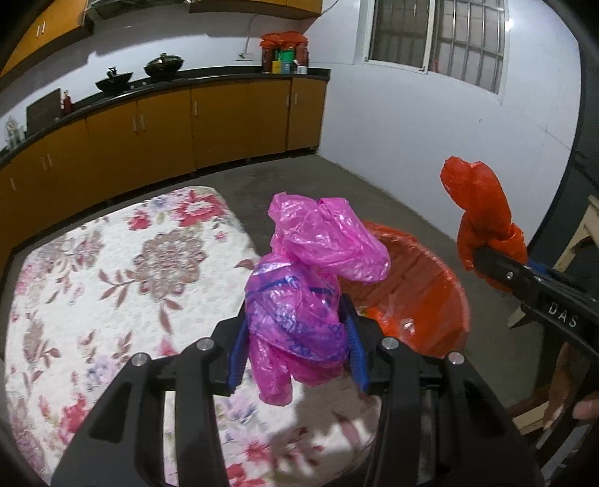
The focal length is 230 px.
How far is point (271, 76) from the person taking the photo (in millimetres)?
1415

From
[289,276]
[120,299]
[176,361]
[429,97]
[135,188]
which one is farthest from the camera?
[135,188]

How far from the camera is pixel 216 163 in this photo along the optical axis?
164.1 centimetres

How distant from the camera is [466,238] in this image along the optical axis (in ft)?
0.462

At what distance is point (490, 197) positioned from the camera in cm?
10.8

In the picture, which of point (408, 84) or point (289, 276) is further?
point (408, 84)

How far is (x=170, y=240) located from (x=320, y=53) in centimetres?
219.0

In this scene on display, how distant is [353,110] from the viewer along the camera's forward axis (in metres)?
1.608

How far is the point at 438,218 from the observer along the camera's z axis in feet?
4.441

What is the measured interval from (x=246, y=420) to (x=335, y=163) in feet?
6.910

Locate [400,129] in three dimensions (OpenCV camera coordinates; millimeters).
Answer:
(714, -808, 1349)

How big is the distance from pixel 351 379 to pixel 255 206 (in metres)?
1.268

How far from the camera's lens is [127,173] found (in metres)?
1.229

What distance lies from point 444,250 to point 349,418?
1333mm

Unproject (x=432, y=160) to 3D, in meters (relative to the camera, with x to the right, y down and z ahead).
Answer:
(0.874, -0.548, 1.245)

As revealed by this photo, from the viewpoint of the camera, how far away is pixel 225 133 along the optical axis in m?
1.528

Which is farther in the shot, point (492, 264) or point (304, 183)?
point (304, 183)
